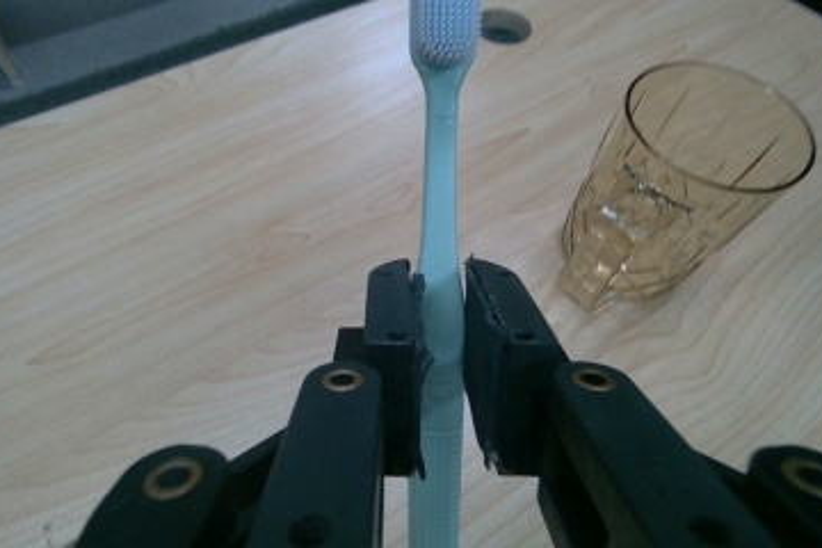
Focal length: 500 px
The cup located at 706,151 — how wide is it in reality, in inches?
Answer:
2.9 in or so.
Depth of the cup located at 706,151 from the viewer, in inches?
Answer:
Its depth is about 10.0 in.
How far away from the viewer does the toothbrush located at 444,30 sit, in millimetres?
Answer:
The depth is 94 mm.
